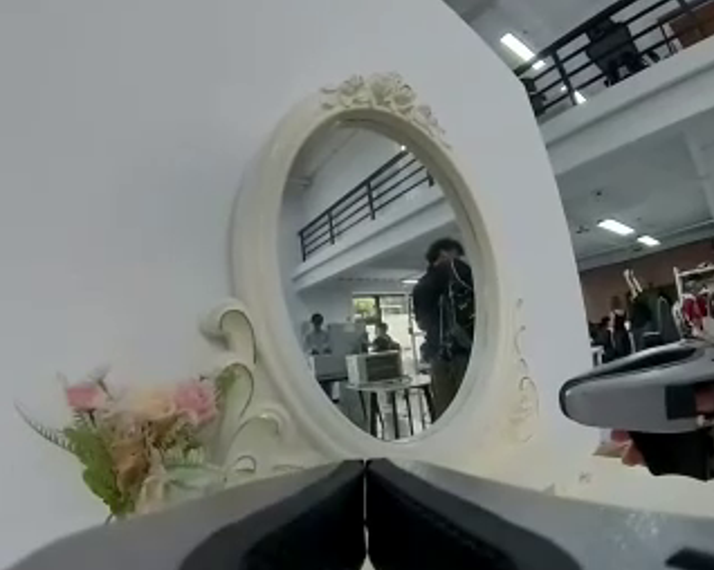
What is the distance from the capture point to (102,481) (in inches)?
9.01

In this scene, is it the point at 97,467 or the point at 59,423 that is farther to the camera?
the point at 59,423

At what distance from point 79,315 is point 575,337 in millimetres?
1136

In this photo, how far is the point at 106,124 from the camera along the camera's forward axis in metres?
0.361

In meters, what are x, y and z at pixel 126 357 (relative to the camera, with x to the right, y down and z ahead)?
(-0.257, 0.080, 0.331)

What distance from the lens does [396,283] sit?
0.582 meters

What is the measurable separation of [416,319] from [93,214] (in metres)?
0.509

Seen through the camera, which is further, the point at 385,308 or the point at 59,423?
the point at 385,308

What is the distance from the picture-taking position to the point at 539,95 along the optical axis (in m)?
3.123

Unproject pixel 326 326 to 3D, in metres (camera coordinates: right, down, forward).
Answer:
(-0.043, 0.059, 0.475)

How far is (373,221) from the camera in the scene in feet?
1.909

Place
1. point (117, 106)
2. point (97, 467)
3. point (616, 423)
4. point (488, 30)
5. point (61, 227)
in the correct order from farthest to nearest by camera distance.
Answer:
point (488, 30) > point (117, 106) > point (61, 227) > point (97, 467) > point (616, 423)

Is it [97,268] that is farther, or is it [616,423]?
[97,268]

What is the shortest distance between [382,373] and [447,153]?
46.5 cm

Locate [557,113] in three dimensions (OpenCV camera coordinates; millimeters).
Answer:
(1974, -1711, 2872)

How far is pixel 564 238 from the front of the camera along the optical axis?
1030 millimetres

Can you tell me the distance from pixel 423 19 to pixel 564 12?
212.02 inches

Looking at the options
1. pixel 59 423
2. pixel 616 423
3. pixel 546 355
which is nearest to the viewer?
pixel 616 423

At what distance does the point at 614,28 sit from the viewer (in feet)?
7.548

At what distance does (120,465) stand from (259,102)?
1.662 ft

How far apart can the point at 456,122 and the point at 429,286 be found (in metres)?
0.428

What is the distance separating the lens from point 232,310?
14.93 inches

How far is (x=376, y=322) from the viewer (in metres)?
0.537
